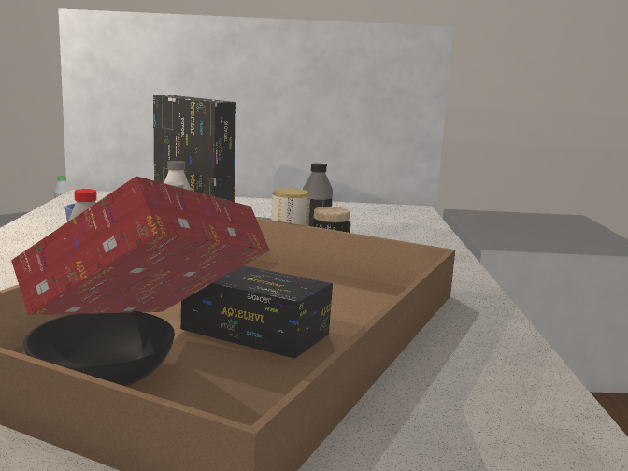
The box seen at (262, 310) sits 30.8 inches from the camera.
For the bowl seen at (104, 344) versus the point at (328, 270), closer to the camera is the bowl seen at (104, 344).
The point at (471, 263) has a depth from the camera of 48.0 inches.
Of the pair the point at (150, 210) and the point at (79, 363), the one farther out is the point at (79, 363).
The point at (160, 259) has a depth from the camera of 25.5 inches.
